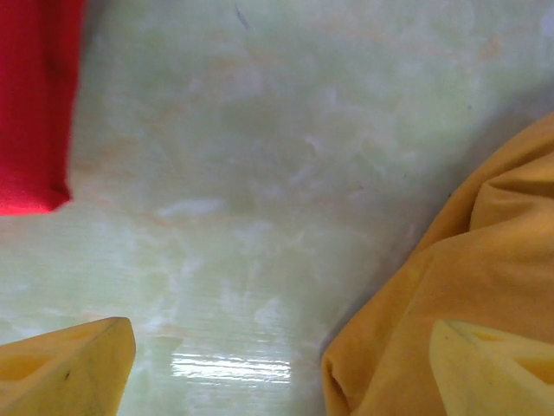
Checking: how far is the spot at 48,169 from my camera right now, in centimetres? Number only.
11.1

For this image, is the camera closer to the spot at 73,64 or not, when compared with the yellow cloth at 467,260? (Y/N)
Y

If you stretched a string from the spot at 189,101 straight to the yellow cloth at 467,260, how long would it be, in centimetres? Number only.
13.6

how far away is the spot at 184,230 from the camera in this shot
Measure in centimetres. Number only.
15.2

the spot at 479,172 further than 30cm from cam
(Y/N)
N

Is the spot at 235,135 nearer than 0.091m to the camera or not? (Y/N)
N

